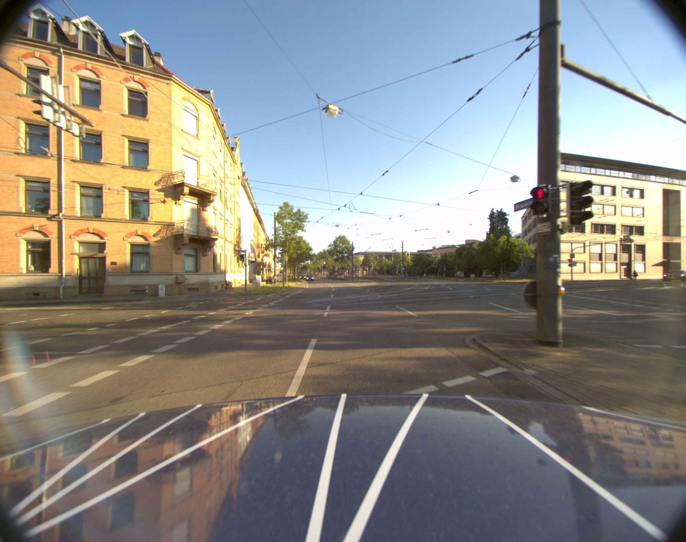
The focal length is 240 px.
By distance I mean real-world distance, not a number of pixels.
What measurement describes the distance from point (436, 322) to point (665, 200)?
259 feet

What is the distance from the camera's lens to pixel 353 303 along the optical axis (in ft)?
47.3

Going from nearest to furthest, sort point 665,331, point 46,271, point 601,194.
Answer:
1. point 665,331
2. point 46,271
3. point 601,194

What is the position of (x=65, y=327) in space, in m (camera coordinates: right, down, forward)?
(-9.25, 1.79, 8.00)

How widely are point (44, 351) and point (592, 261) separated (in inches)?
2518

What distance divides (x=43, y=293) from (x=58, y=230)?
380cm

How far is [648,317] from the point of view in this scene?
9415 millimetres

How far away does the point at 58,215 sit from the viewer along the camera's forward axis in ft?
47.5

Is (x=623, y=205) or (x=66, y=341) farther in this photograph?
(x=623, y=205)

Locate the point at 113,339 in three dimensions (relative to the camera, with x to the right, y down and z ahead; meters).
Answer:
(-6.18, 1.75, 6.46)

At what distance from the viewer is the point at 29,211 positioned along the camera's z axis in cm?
1425

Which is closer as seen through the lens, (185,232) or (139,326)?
(139,326)

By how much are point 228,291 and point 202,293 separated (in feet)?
13.4

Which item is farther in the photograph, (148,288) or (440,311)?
(148,288)

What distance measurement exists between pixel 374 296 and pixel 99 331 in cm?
1488

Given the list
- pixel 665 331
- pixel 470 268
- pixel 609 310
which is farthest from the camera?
pixel 470 268

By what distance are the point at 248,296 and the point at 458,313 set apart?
14.0 metres

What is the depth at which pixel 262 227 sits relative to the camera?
68.3m

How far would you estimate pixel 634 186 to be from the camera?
4580 centimetres

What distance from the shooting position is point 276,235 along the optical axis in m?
29.5

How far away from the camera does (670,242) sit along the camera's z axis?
48348 millimetres

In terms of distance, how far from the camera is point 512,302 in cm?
1428

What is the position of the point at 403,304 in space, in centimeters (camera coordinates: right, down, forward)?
(339, 177, 1388)
